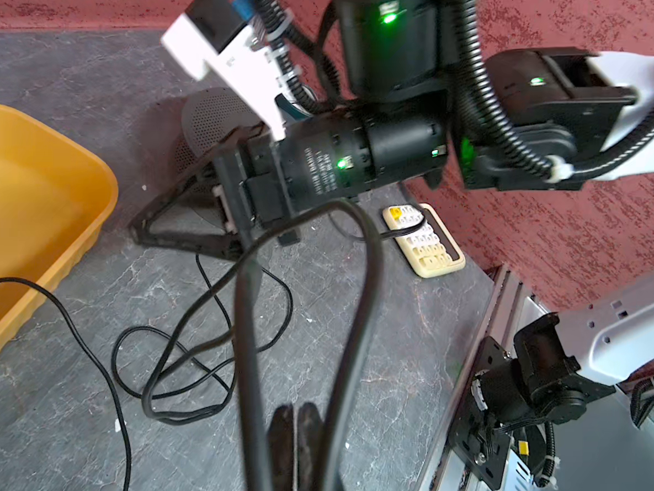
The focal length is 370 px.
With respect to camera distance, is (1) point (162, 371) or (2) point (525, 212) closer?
(1) point (162, 371)

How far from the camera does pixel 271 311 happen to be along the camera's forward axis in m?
0.432

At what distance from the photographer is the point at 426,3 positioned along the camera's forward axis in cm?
17.9

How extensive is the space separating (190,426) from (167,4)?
25.52 inches

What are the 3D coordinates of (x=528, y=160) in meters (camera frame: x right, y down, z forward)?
(0.108, -0.044, 0.209)

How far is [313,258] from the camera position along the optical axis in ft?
1.688

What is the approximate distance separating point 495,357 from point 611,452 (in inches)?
8.74

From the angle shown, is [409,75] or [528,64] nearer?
[409,75]

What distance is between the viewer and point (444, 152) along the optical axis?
0.237 m

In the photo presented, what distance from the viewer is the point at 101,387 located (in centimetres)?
30.4

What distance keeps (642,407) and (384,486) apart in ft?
1.895

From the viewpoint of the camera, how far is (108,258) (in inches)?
14.14

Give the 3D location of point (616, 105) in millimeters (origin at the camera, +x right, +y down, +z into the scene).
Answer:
(151, -70, 205)

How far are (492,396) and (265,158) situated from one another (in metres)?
0.418

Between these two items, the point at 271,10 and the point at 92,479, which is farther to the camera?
the point at 92,479

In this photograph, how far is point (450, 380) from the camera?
526mm

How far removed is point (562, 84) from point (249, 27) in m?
0.178

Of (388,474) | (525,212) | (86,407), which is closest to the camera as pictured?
(86,407)

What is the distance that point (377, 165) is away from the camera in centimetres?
23.2

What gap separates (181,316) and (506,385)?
37.5cm

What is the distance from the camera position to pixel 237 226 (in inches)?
8.70

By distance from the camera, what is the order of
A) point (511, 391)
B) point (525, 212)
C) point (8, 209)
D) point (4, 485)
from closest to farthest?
point (4, 485), point (8, 209), point (511, 391), point (525, 212)

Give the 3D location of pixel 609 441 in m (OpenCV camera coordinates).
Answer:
(0.423, 0.273, 0.630)
